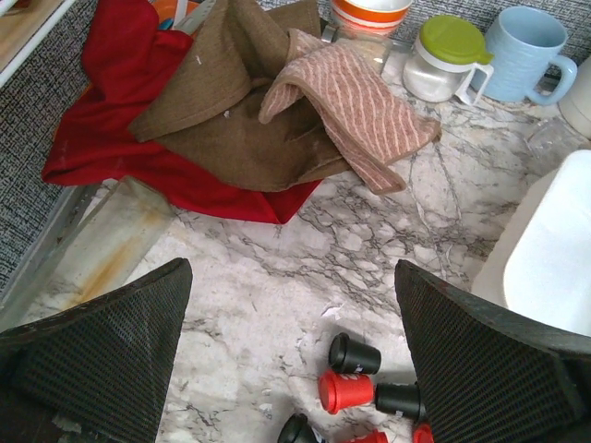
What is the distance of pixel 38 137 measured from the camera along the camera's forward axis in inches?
15.41

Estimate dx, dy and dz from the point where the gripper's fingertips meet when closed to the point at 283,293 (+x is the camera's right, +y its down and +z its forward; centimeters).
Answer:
(-0.5, 5.4, 22.3)

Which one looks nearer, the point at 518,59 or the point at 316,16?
the point at 316,16

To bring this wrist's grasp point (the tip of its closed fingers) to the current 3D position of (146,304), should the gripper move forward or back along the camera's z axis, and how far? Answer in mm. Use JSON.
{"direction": "back", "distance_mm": 45}

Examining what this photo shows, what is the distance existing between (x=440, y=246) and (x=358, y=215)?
3.92 inches

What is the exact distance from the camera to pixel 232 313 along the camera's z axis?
359 millimetres

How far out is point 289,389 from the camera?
13.16 inches

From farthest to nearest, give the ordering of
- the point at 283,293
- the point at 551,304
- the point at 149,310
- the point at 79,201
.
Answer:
the point at 79,201, the point at 551,304, the point at 283,293, the point at 149,310

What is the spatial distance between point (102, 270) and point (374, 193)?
0.30 m

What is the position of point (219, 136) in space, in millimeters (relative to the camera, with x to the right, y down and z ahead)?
(-80, -91, 380)

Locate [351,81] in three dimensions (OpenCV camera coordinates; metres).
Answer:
(0.058, -0.146, 0.373)

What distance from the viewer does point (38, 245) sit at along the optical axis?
1.376ft

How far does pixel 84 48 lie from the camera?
1.375 ft

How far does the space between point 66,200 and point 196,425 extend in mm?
313

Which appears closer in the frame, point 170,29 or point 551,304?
point 551,304

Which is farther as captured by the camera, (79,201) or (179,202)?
(79,201)

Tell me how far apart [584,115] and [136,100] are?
23.37 inches

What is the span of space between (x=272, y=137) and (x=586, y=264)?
411mm

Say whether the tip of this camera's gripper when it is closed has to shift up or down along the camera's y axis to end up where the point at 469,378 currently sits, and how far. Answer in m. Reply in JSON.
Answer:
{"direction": "down", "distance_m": 0.020}

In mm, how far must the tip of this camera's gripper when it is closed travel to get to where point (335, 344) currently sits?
215

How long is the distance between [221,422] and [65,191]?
13.19 inches

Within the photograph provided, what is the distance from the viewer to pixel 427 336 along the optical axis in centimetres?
11.4

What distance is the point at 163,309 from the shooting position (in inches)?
4.67

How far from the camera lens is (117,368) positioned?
3.49 inches

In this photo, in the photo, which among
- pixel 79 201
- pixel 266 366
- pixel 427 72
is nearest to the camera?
pixel 266 366

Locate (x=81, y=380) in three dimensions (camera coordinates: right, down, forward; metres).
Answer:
(-0.044, 0.032, 0.073)

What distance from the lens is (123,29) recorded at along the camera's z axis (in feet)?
1.41
